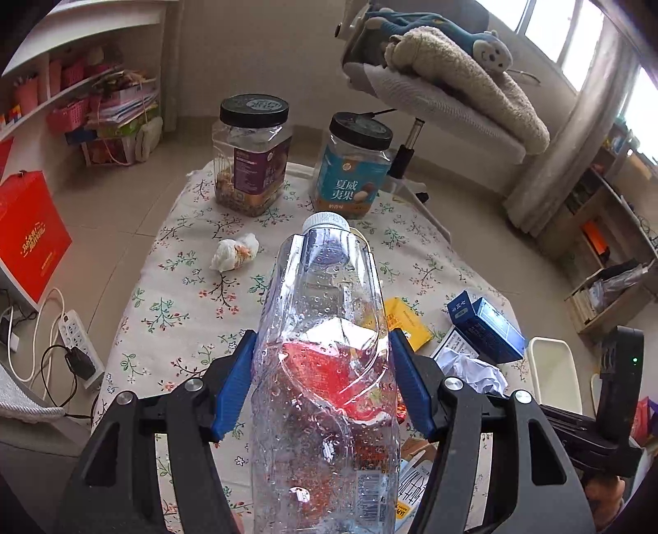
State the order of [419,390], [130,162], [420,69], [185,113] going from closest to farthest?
[419,390], [420,69], [130,162], [185,113]

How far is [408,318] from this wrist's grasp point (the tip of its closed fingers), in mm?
201

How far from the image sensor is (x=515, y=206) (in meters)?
1.156

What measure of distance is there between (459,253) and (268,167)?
0.850 metres

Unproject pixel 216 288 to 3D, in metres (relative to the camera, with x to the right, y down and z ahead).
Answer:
(-0.129, 0.020, 0.285)

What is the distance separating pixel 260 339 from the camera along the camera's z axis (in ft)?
0.341

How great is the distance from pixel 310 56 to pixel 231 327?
113.5cm

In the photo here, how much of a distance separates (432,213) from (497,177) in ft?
2.347

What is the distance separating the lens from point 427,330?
0.320 m

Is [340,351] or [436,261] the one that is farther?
[436,261]

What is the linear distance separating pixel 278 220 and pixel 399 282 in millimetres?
203

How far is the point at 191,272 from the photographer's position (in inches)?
11.34

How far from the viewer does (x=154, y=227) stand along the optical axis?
633 millimetres

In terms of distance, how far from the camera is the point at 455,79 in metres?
0.336

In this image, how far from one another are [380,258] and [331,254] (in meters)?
0.263

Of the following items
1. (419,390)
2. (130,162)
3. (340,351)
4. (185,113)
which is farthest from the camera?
(185,113)

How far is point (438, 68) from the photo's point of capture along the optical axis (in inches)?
12.81

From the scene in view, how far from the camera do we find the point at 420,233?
44.7 cm

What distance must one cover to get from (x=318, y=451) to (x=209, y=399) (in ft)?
0.130

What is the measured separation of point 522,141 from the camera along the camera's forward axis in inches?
17.59

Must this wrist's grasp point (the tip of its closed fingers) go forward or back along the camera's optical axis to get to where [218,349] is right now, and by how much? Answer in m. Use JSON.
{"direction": "forward", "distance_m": 0.112}

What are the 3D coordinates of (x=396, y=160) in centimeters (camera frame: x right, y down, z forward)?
(23.4, -36.3, 74.4)

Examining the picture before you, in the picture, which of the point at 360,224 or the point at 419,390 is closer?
the point at 419,390

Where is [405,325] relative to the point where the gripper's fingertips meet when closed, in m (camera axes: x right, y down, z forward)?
(0.098, 0.030, 0.159)

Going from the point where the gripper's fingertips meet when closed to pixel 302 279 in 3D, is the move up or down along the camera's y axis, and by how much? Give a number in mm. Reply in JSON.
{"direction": "up", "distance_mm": 32}

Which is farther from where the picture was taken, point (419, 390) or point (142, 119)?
point (142, 119)

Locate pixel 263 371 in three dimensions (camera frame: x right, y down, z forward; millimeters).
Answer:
(-24, 39, 92)
